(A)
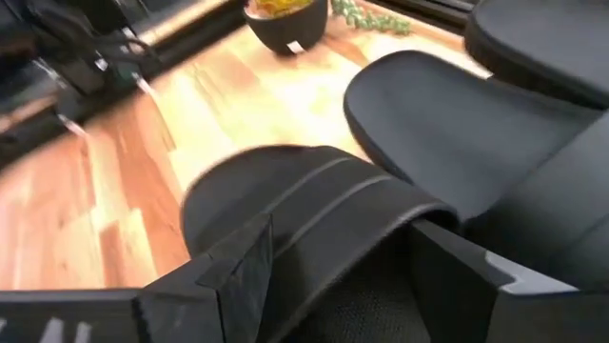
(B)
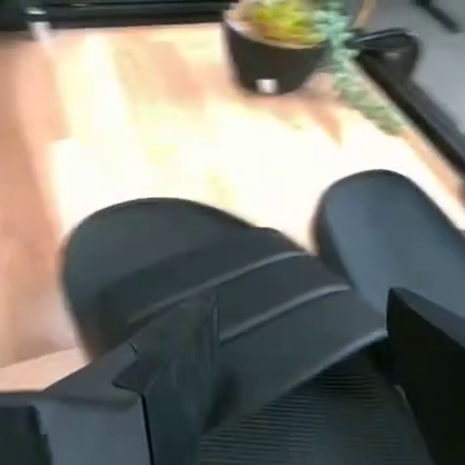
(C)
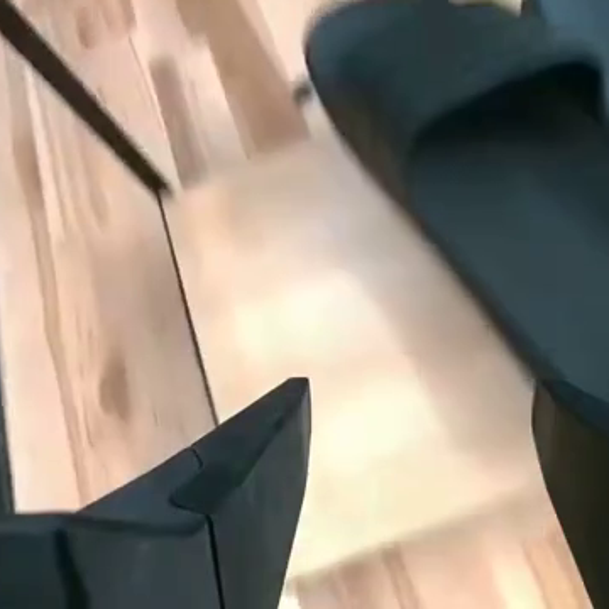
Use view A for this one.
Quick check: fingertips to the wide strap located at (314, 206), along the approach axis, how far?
0.6cm
